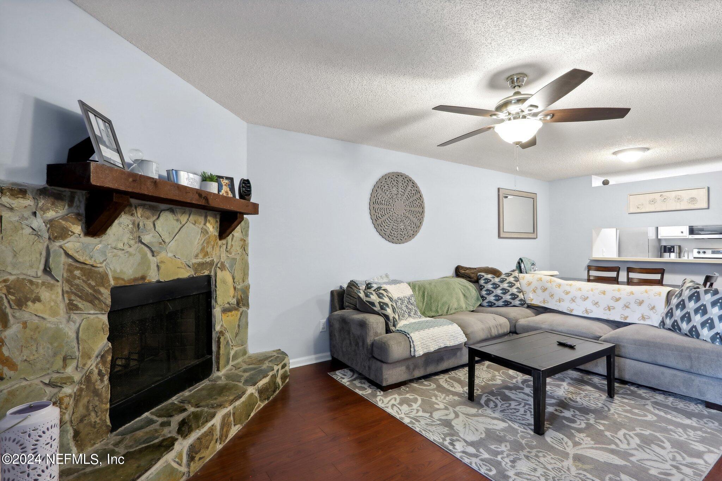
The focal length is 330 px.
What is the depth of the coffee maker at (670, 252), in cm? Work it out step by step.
Edge pixels: (660, 251), (680, 251)
True size ≈ 29.9 cm
Size in the image = 680 − 660 = 20 px
Distance from the camera = focal length × true size / size in the image = 330 × 29.9 / 20 = 493.4 cm
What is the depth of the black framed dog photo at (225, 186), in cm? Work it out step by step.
Edge pixels: (216, 175), (235, 198)
True size ≈ 22.6 cm
Size in the image = √((235 − 216)² + (198 − 175)²) = 30 px
Distance from the camera = focal length × true size / size in the image = 330 × 22.6 / 30 = 248.6 cm
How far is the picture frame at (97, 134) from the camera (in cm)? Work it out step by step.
Edge pixels: (80, 100), (80, 161)
True size ≈ 30.0 cm
Size in the image = 161 − 100 = 61 px
Distance from the camera = focal length × true size / size in the image = 330 × 30.0 / 61 = 162.3 cm
